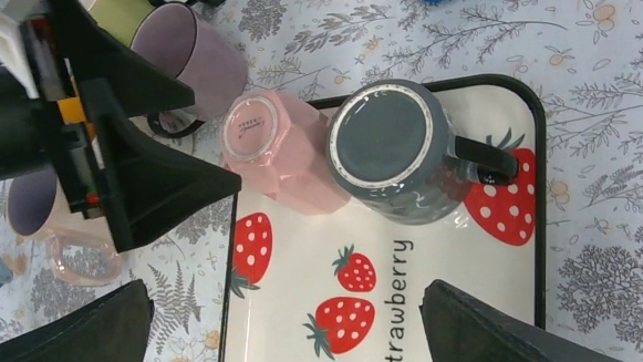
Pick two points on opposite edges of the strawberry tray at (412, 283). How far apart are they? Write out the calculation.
Actual size ≈ 26.2 cm
Edge pixels: (229, 281), (543, 285)
Size in pixels = sqrt((543 - 229)^2 + (285 - 281)^2) = 314 px
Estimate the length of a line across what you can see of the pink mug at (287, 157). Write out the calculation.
Actual size ≈ 7.2 cm
Edge pixels: (267, 195), (314, 109)
Size in pixels = sqrt((314 - 267)^2 + (195 - 109)^2) = 98 px
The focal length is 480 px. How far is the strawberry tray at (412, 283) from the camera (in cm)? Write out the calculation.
Distance from the camera = focal length * actual size / size in pixels = 480 * 26.2 / 314 = 40.1 cm
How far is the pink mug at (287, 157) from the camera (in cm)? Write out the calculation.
Distance from the camera = focal length * actual size / size in pixels = 480 * 7.2 / 98 = 35.3 cm
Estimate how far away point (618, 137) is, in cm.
32.2
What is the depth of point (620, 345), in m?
0.304
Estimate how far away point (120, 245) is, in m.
0.260
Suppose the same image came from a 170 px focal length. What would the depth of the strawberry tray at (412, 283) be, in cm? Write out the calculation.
Distance from the camera = focal length * actual size / size in pixels = 170 * 26.2 / 314 = 14.2 cm
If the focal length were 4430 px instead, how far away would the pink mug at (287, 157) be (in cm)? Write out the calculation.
Distance from the camera = focal length * actual size / size in pixels = 4430 * 7.2 / 98 = 325.5 cm
